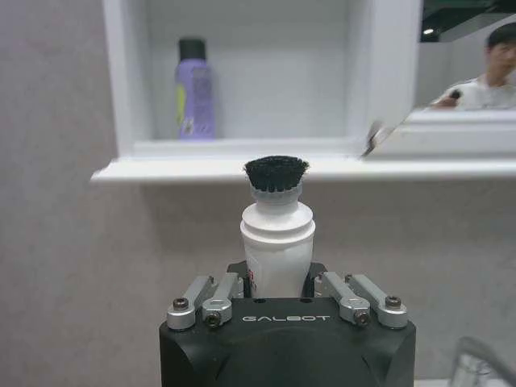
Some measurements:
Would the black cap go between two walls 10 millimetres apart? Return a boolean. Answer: false
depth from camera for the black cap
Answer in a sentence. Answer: The image puts the black cap at a depth of 377 millimetres.
